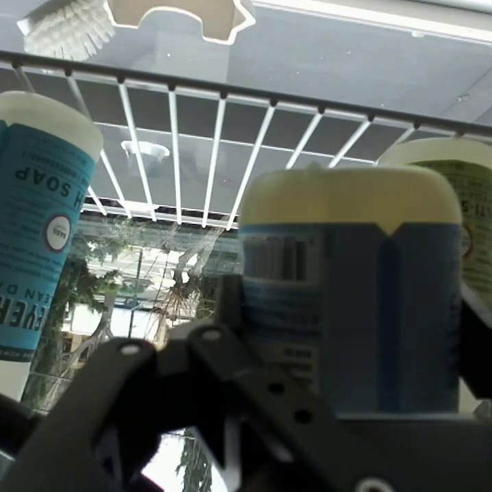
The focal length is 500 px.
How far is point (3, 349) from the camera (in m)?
0.243
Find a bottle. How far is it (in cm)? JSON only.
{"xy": [349, 230], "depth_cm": 12.4}
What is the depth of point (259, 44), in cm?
67.4
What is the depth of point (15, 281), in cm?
24.7
